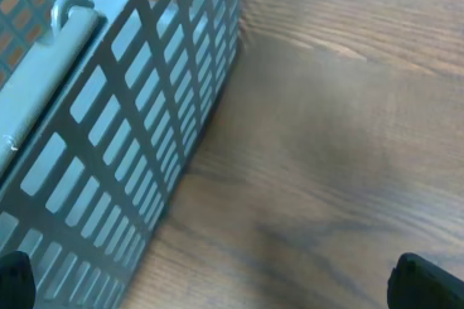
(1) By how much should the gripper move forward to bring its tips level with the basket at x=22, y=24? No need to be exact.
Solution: around 382 mm
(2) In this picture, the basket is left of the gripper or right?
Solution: left
